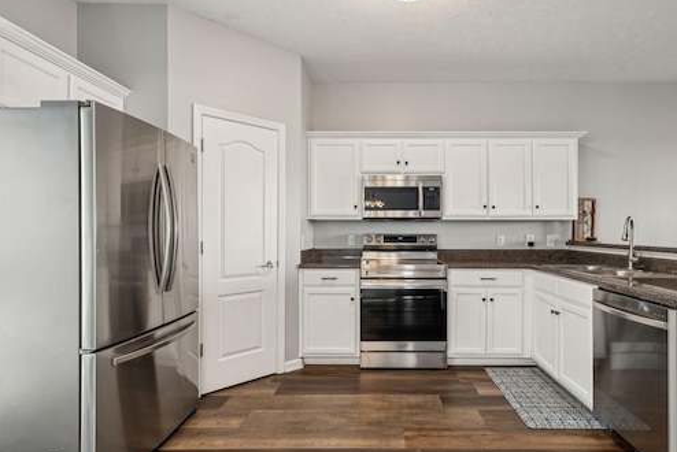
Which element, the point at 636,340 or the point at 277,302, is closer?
the point at 636,340

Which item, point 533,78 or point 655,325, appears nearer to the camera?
point 655,325

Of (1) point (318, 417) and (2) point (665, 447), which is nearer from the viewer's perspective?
(2) point (665, 447)

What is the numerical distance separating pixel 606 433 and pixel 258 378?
2.56 meters

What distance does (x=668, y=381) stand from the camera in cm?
181

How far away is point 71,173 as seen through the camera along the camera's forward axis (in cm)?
200

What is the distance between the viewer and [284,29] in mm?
3461

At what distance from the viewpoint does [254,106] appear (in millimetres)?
3653

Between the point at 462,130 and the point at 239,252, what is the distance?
2655mm

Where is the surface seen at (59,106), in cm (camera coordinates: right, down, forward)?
(-124, -54, 201)

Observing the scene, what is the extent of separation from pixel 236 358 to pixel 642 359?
9.09ft

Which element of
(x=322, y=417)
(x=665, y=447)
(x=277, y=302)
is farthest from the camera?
(x=277, y=302)

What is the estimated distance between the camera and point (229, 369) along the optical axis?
11.1ft

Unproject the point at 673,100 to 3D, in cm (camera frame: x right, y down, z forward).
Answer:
(366, -137, 435)

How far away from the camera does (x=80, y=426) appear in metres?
1.96

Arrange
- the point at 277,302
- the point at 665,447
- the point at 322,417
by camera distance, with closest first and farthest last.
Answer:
1. the point at 665,447
2. the point at 322,417
3. the point at 277,302

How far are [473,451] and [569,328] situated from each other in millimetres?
1173

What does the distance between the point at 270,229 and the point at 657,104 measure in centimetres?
432

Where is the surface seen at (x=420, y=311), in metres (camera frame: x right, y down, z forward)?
(0.73, 0.76, 3.69)

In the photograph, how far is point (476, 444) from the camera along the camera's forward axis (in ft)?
7.67

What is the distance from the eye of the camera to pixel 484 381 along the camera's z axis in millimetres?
3345

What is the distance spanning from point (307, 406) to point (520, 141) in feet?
10.2

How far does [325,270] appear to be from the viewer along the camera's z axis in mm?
3859
